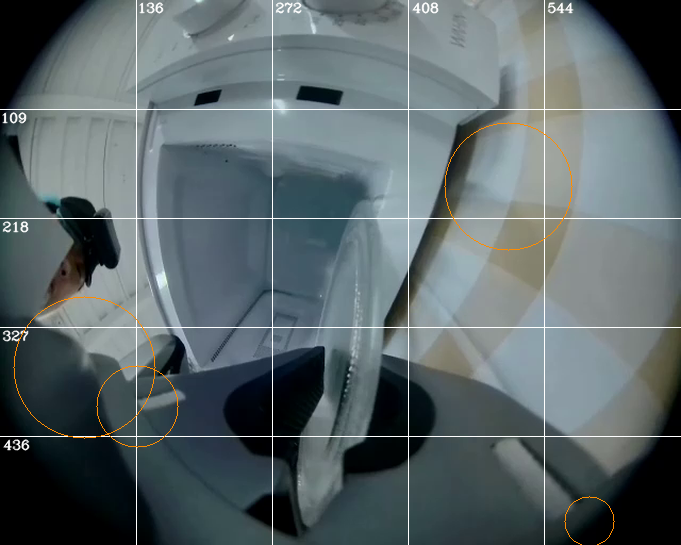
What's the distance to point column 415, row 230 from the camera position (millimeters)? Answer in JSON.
{"result_mm": 93}
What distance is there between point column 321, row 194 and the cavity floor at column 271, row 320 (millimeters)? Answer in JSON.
{"result_mm": 298}
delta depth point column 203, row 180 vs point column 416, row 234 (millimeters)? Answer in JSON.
{"result_mm": 41}
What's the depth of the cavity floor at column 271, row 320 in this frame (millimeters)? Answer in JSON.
{"result_mm": 348}
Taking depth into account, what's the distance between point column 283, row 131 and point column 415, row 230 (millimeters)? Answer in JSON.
{"result_mm": 98}
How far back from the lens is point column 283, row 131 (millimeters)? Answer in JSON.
{"result_mm": 72}
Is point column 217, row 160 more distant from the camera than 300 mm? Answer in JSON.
{"result": false}
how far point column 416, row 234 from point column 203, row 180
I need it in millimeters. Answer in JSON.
{"result_mm": 218}
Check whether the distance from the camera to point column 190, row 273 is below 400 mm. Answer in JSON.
{"result": true}
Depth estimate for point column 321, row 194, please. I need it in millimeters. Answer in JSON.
{"result_mm": 300}
